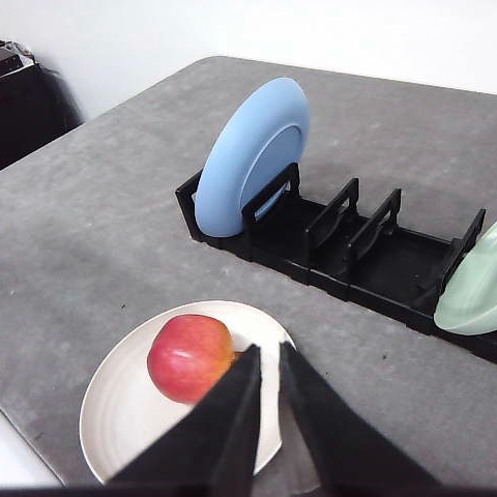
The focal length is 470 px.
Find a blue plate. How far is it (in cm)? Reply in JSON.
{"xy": [263, 137], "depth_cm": 46.7}
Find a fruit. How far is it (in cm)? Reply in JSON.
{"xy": [192, 352], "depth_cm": 39.9}
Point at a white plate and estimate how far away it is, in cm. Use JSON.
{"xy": [125, 413], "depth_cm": 42.8}
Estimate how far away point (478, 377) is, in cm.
40.7
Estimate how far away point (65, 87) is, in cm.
165.8
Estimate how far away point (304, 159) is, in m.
0.706
